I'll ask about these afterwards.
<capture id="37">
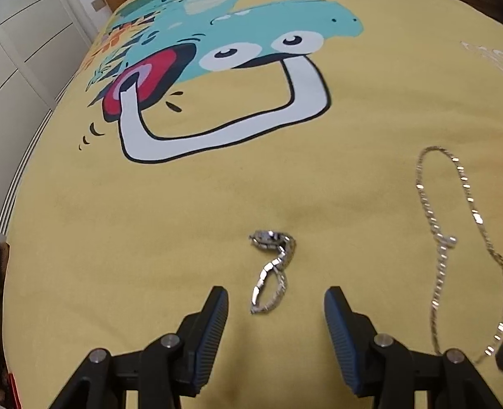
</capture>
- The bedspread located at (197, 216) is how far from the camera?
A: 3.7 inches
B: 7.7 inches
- B
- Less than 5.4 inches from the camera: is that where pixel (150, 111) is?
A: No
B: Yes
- A
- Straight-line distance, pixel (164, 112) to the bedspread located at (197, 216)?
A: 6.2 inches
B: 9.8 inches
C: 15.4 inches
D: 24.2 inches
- A
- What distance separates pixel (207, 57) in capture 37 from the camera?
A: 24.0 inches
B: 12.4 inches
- B
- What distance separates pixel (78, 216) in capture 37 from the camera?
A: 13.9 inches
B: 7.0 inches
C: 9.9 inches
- C
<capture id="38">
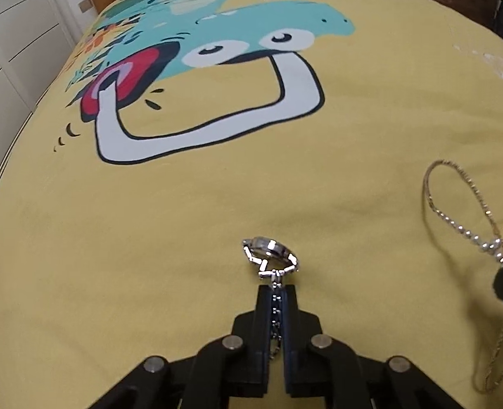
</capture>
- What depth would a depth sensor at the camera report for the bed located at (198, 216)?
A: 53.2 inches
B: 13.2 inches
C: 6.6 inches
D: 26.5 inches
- C
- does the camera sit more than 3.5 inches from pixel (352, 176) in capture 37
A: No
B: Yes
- B
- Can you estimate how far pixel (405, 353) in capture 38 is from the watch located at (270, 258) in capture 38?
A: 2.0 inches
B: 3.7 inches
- B
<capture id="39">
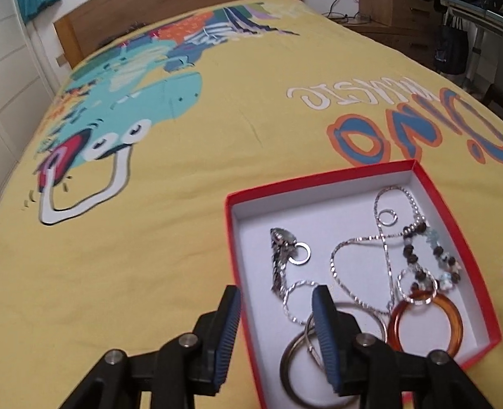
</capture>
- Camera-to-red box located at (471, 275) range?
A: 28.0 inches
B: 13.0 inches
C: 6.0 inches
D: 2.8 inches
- C
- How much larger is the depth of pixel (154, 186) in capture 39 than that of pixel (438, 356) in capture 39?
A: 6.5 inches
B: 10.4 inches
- B
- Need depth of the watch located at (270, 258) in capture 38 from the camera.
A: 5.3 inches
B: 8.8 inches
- A
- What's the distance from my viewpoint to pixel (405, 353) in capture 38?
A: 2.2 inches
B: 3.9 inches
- B
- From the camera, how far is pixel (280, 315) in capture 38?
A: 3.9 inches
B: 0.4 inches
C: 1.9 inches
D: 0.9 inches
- A
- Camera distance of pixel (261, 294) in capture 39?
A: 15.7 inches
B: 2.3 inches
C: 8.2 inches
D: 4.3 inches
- C
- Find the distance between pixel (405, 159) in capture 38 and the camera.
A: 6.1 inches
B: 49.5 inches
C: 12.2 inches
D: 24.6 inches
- A
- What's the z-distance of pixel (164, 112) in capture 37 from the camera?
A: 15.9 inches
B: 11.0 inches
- B
